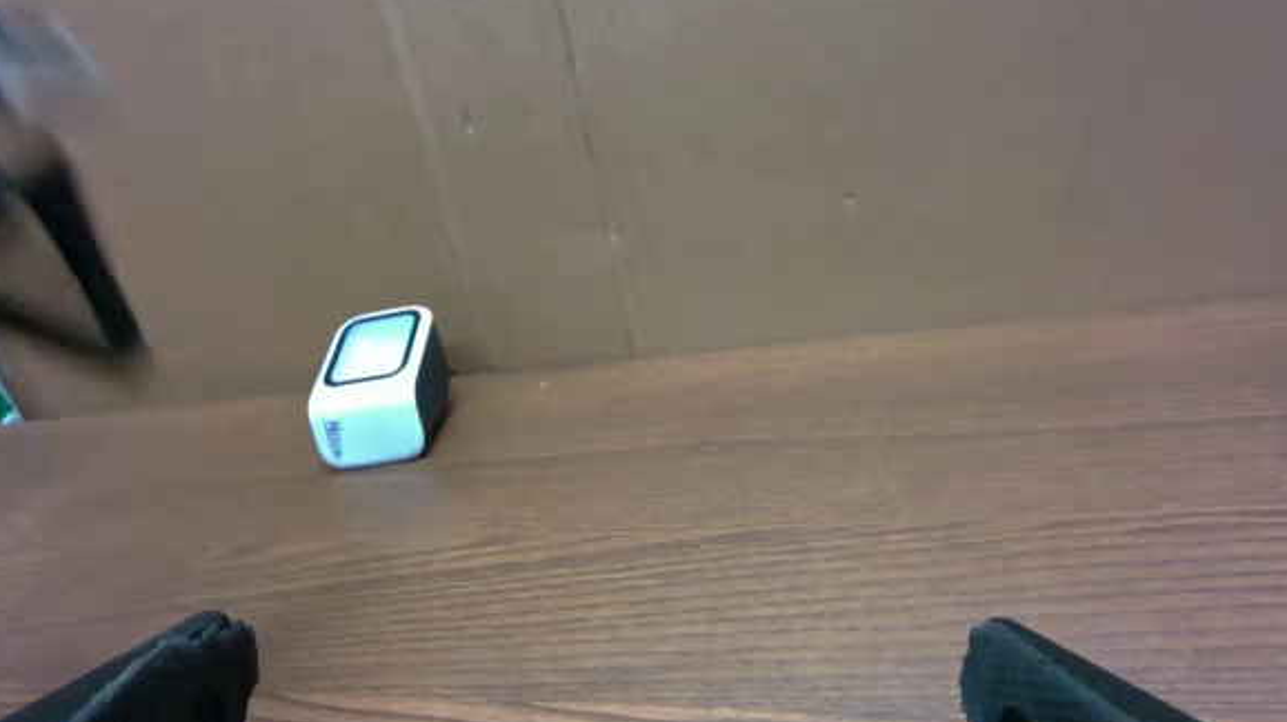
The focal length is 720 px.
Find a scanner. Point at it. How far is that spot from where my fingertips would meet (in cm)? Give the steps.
Where the fingertips would meet: pixel (621, 652), depth ≈ 9.5 cm
Scanner: pixel (381, 389), depth ≈ 55.1 cm
Ahead = object depth - fingertip depth = 55.1 - 9.5 = 45.6 cm
Right of the fingertips ≈ -18.4 cm
Down from the fingertips ≈ -3.4 cm
Distance = √(ahead² + right² + down²) = √(45.6² + (-18.4)² + (-3.4)²) = 49.3 cm
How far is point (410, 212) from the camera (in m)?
0.649
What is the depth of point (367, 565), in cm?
45.3
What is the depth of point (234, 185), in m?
0.676
